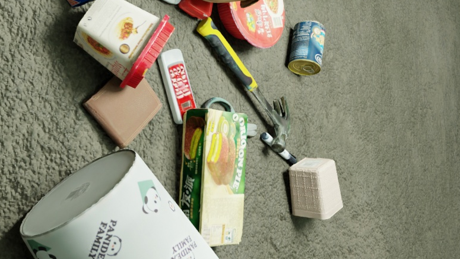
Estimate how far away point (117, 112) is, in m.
0.881
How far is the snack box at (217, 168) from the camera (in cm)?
98.7
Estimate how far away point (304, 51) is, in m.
1.252
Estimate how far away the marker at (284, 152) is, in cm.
120.4
